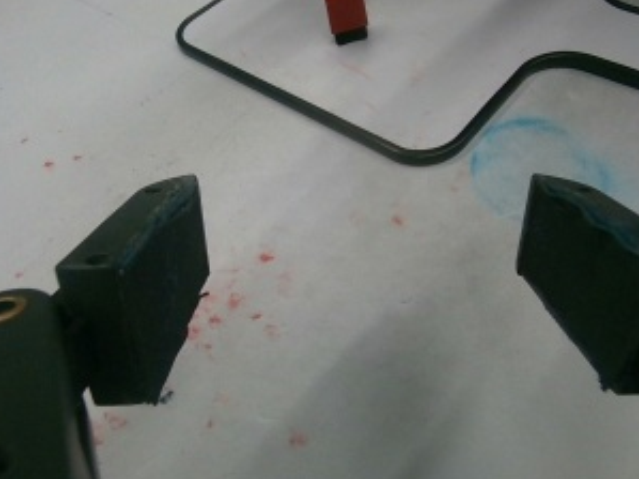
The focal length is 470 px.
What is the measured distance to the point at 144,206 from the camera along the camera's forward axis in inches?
3.71

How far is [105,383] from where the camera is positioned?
0.08 m

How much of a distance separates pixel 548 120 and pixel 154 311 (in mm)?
154

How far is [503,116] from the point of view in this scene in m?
0.17

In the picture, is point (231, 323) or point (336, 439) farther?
point (231, 323)

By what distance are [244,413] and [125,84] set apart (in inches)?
6.64

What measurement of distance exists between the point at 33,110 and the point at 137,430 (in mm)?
168

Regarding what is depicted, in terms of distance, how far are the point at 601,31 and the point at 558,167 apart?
3.01 inches

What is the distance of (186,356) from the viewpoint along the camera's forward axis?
0.466 feet

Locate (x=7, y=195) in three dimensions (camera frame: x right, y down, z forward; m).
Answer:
(-0.126, -0.018, 0.192)

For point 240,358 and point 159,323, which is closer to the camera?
point 159,323

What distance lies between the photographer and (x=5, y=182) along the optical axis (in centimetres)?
19.7

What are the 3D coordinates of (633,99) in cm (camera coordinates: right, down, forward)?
(11.9, -5.3, 16.9)

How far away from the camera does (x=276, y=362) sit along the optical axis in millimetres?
137

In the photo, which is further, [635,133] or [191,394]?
[635,133]

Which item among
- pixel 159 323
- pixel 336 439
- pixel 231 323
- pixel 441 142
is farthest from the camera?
pixel 441 142

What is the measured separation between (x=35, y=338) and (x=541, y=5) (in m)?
0.23

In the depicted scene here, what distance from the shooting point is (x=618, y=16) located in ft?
0.62

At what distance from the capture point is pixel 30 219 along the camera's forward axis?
0.18 m

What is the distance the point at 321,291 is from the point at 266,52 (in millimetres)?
126

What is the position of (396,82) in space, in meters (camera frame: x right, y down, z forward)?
(0.032, -0.065, 0.189)

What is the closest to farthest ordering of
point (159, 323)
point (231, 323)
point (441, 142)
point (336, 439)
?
point (159, 323) → point (336, 439) → point (231, 323) → point (441, 142)

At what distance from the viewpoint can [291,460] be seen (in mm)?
122
